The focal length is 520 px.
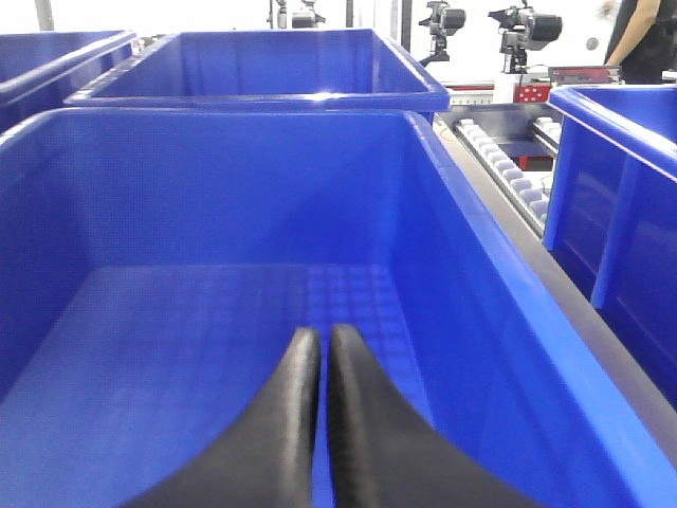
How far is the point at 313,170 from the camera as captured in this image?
1.584ft

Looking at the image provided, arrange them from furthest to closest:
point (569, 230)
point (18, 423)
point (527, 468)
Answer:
point (569, 230)
point (18, 423)
point (527, 468)

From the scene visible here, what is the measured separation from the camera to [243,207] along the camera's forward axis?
49.7cm

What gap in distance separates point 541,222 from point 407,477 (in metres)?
0.628

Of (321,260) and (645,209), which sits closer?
(645,209)

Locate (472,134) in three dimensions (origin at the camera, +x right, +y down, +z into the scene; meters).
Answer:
(0.260, -0.171, 0.931)

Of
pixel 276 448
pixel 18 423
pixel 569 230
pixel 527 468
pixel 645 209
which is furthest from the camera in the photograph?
pixel 569 230

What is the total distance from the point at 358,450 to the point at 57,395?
37.0 centimetres

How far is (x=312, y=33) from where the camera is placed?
896 millimetres

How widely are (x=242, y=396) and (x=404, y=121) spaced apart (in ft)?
0.870

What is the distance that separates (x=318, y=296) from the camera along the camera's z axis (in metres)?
0.478

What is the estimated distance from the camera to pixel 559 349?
0.184 m

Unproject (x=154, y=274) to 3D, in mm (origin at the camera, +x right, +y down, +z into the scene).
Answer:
(-167, 43, 511)

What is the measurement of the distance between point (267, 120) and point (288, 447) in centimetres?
41.3

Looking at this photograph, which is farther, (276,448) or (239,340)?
(239,340)

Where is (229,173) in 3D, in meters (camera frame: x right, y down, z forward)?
(-0.090, -0.053, 0.481)

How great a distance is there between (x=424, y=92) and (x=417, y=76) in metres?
0.074

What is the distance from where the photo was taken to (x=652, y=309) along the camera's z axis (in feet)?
1.259

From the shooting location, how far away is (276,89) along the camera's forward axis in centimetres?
92.5

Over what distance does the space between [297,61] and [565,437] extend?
825 millimetres

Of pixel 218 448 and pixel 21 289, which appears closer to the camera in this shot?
pixel 218 448

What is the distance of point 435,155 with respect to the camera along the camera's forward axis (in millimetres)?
370

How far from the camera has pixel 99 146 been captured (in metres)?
0.463
